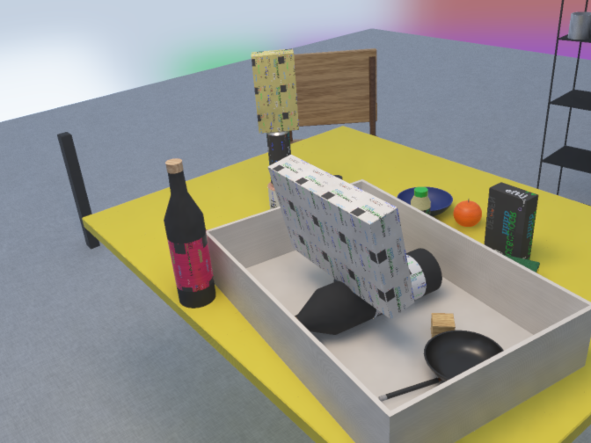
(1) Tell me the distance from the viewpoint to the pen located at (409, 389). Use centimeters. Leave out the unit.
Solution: 95.4
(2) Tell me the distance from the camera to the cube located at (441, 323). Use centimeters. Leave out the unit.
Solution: 104.6
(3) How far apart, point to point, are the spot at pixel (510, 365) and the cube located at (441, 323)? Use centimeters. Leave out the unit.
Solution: 18.8
